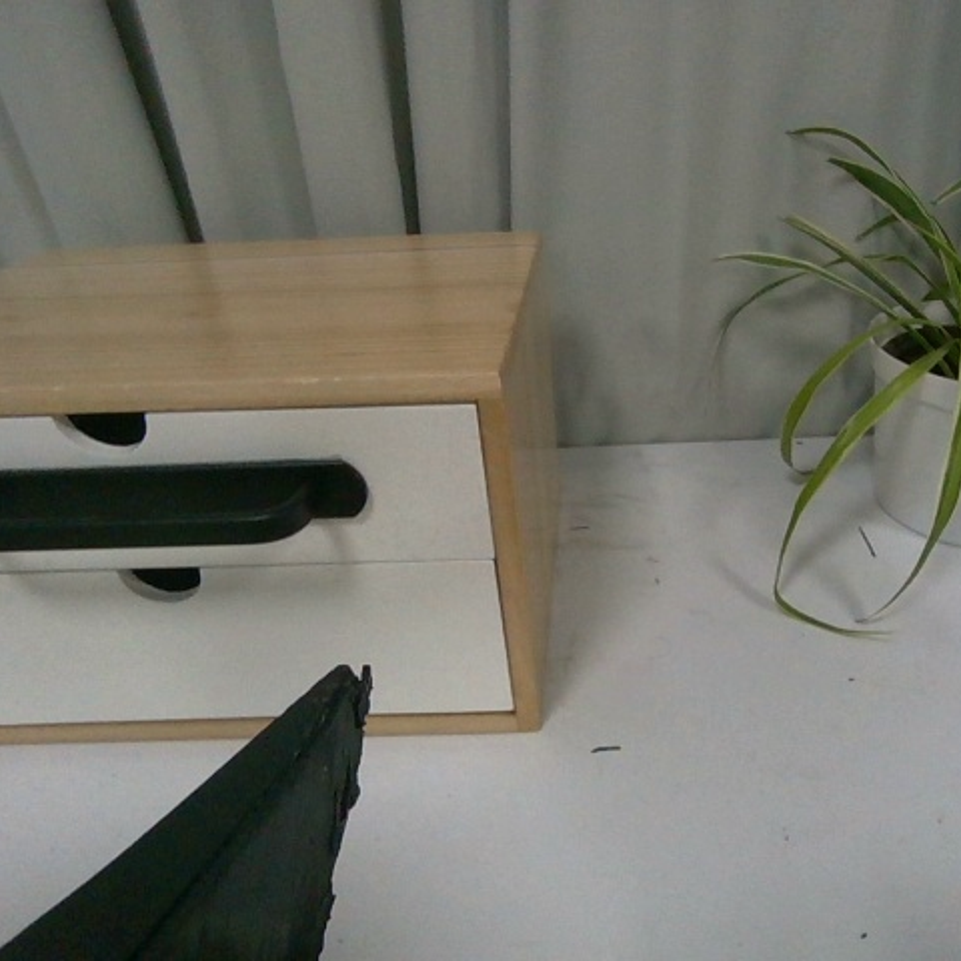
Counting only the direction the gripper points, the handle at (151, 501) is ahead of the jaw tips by 21.1 cm.
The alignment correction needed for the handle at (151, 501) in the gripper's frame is 19.5 cm left and 10.2 cm down.
